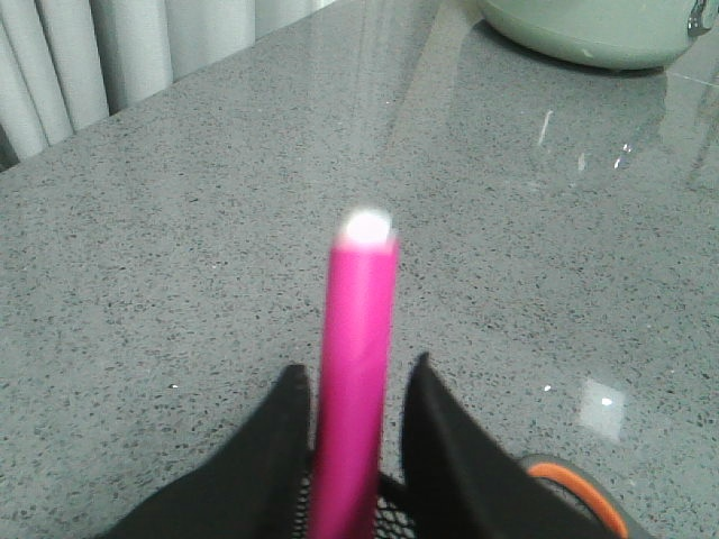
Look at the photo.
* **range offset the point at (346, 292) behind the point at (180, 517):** 4.1 centimetres
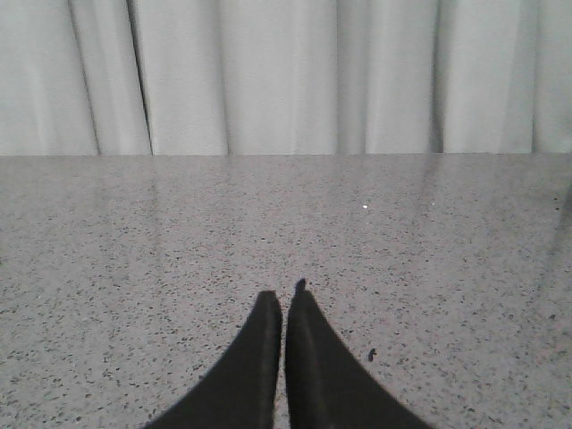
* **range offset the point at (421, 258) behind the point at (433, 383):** 12.1 centimetres
